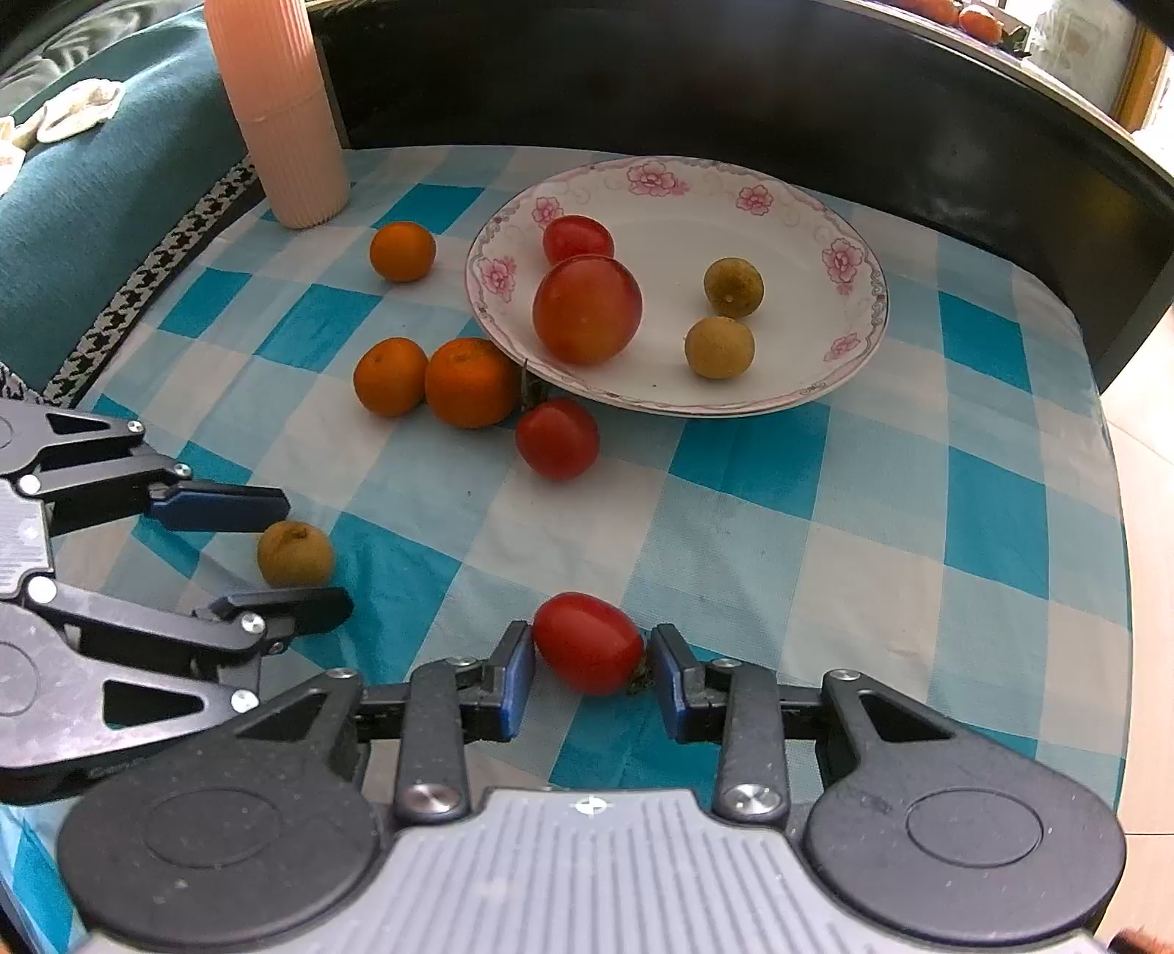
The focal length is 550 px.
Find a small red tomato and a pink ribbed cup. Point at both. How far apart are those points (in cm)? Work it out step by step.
Small red tomato: pixel (588, 643), depth ≈ 13.1 cm
Pink ribbed cup: pixel (283, 111), depth ≈ 21.2 cm
Offset in the image plane ≈ 31.3 cm
Depth offset = 21.2 - 13.1 = 8.1 cm
Total distance = √(offset in the image plane² + depth offset²) = √(31.3² + 8.1²) = 32.3 cm
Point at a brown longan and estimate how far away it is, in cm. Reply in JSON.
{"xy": [296, 555], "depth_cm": 16.2}
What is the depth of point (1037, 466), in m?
0.186
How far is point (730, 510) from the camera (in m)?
0.187
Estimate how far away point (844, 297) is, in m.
0.209
